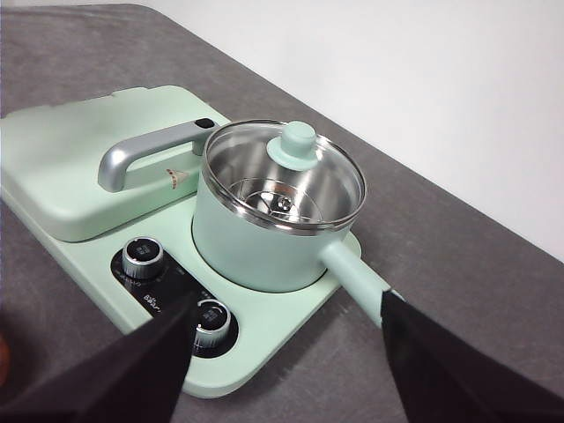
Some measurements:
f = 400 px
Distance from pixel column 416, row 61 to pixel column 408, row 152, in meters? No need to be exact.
0.16 m
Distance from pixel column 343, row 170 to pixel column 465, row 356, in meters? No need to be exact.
0.33 m
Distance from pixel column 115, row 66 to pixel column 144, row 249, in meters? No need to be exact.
0.52 m
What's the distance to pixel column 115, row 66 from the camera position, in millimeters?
726 mm
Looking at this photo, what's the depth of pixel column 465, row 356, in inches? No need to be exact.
3 in
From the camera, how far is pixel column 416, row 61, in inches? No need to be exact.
27 in
